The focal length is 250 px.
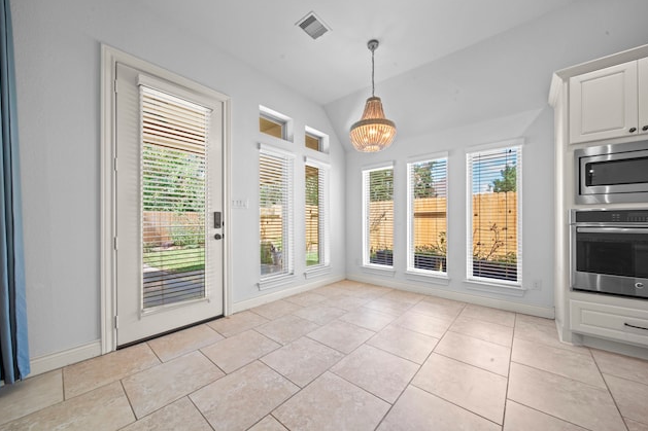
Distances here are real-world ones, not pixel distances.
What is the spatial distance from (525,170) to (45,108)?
477 cm

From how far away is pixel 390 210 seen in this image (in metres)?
4.33

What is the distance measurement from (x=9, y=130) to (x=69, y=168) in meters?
0.41

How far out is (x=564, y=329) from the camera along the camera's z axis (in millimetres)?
2332

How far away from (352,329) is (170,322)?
1.86 metres

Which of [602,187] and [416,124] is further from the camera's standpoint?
[416,124]

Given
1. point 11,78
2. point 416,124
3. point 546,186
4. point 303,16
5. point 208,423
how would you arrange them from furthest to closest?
point 416,124
point 546,186
point 303,16
point 11,78
point 208,423

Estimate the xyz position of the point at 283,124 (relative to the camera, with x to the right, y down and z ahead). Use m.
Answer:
(-0.62, -1.41, 3.91)

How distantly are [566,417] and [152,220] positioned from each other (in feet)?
11.1

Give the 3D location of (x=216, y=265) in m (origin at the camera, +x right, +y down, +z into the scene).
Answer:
(-1.24, 0.58, 2.91)

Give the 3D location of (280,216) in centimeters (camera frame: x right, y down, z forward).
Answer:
(-64, 2, 372)

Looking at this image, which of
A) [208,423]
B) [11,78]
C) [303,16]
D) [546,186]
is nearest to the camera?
[208,423]

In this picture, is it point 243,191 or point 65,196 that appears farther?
point 243,191

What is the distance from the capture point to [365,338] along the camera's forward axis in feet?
7.99

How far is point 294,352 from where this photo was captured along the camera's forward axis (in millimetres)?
2175

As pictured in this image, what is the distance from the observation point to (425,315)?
3.04 meters

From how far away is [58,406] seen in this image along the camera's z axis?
1.54 metres

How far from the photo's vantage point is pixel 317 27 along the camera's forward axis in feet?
8.50

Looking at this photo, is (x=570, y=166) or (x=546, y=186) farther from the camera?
(x=546, y=186)

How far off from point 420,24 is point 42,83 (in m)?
3.29

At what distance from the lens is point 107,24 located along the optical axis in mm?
2167

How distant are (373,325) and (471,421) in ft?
4.43

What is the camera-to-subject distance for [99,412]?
149cm
